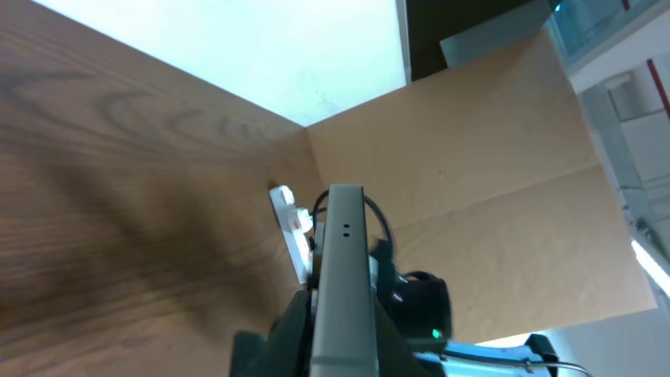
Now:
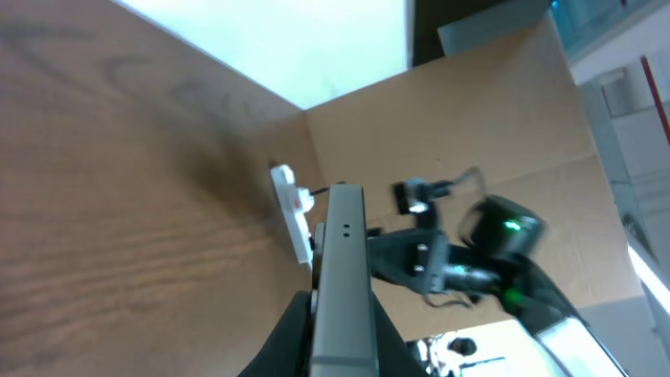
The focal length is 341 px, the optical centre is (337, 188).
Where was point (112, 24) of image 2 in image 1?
[107, 62]
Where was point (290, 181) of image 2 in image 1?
[289, 202]
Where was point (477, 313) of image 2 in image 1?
[485, 327]
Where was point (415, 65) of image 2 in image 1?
[413, 80]
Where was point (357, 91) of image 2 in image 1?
[357, 107]
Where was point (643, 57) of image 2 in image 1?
[649, 60]
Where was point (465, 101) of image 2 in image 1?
[464, 114]
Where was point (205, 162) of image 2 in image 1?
[201, 190]
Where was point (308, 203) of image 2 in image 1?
[307, 223]
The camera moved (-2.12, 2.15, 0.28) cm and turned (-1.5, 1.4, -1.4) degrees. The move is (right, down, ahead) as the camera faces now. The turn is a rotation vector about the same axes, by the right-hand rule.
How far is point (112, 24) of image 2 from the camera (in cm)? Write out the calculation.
In image 1: (107, 62)
Lens distortion: small
With the camera's turn undone = (107, 62) rotated by (1.5, -1.4, 1.4) degrees = (96, 44)
Shift in y = 44 - 24 = 20 px
Pixels from centre = 44 - 188 = -144 px
Depth = (focal length · move down - pixels from centre · move ahead) / shift = (341 · 2.15 - (-144) · 0.28) / 20 = (733.15 - (-40.32)) / 20 = 773.47 / 20 = 38.7 cm
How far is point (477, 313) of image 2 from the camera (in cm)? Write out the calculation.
In image 1: (485, 327)
Lens distortion: small
With the camera's turn undone = (485, 327) rotated by (1.5, -1.4, 1.4) degrees = (470, 319)
Shift in x = 470 - 477 = -7 px, too small to triangulate
Depth ≈ 100.1 cm
